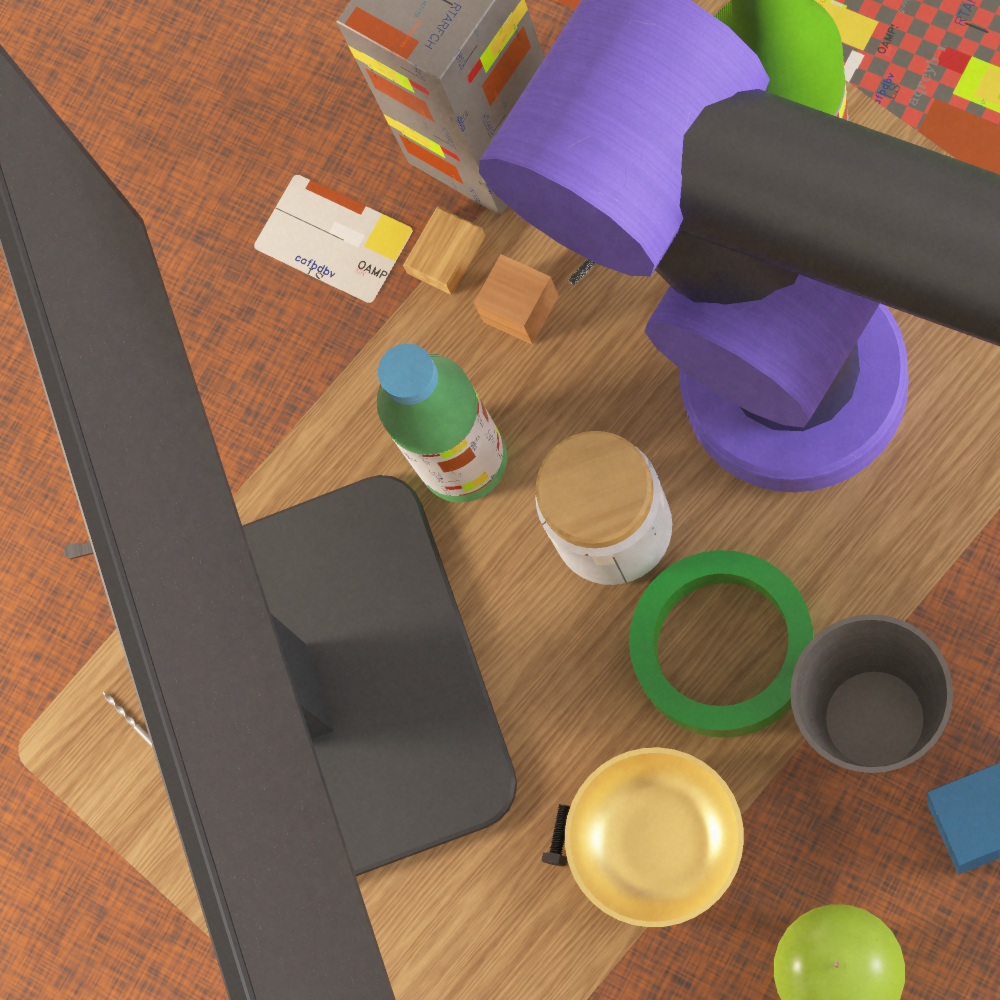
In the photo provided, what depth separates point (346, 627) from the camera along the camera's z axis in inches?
57.90

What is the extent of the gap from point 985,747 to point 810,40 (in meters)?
0.404

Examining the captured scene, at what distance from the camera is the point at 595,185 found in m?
1.161

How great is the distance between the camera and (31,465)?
154.1 centimetres

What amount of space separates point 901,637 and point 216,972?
433 millimetres

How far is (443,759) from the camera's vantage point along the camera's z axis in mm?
1441

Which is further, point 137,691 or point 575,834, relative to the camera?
point 575,834

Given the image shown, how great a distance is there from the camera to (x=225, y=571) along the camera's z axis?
4.107 feet

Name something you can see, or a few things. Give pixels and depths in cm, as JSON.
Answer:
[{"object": "card", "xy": [333, 238], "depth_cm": 154.7}, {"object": "cup", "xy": [871, 693], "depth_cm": 141.6}]

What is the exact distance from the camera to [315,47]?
1.584m

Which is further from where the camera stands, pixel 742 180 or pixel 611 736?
pixel 611 736

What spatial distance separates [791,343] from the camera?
1265mm

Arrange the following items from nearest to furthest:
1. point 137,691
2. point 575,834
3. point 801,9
point 137,691 → point 801,9 → point 575,834

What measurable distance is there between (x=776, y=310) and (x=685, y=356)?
73 millimetres

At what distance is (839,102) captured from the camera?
1352 millimetres

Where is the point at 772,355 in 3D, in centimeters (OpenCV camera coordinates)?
(13.6, -7.2, 126.3)

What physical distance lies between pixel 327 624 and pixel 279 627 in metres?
0.071

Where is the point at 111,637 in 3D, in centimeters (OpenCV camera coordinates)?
(-23.1, 8.2, 150.4)
